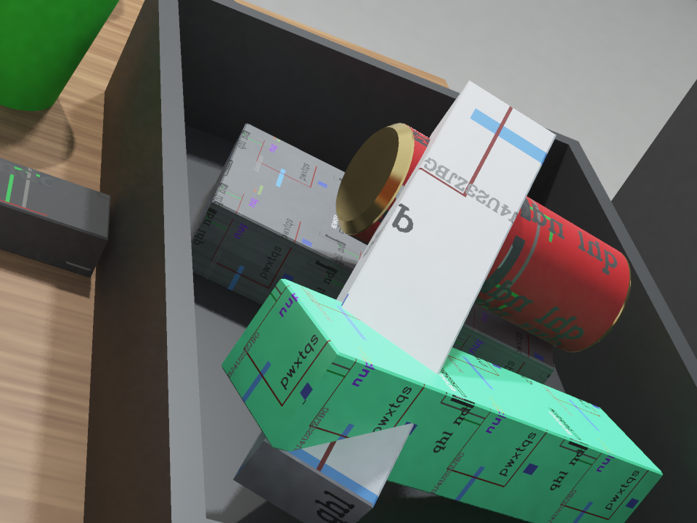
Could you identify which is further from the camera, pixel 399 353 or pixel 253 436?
pixel 253 436

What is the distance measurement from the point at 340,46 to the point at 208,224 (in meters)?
0.162

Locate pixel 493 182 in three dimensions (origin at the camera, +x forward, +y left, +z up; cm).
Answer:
(50.5, -5.7, 3.1)

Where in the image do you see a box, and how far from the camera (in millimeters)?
[452,412], 450 millimeters

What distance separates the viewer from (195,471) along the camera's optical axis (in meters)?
0.365

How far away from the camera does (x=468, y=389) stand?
18.24 inches

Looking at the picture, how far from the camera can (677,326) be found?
60.0 centimetres

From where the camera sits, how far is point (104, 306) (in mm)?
512

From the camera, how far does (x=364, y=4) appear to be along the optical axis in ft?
9.758

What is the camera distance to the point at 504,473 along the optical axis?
483 millimetres

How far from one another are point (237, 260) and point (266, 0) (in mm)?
2201

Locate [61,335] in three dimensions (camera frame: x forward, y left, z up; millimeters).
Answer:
(506, 114, -29)

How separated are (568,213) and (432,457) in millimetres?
279

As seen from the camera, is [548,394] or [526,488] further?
[548,394]

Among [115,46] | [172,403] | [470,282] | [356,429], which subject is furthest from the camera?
[115,46]

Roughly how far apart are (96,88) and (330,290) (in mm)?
195

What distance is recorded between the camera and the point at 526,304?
560 mm

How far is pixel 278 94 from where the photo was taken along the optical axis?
0.684m
